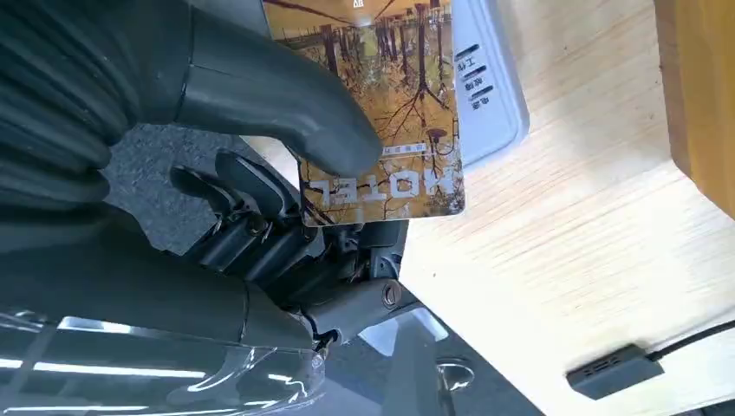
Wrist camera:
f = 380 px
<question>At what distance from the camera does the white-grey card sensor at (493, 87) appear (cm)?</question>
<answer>Roughly 13.8 centimeters from the viewpoint.</answer>
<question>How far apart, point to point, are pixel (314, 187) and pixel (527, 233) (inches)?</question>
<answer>Close to 6.5 inches.</answer>
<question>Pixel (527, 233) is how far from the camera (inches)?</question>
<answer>Roughly 9.3 inches.</answer>
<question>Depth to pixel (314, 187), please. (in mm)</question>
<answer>It's about 121 millimeters away.</answer>
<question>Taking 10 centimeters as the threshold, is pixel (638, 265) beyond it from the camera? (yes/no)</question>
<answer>Yes.</answer>
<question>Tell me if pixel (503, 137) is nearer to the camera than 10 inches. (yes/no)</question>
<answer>Yes.</answer>
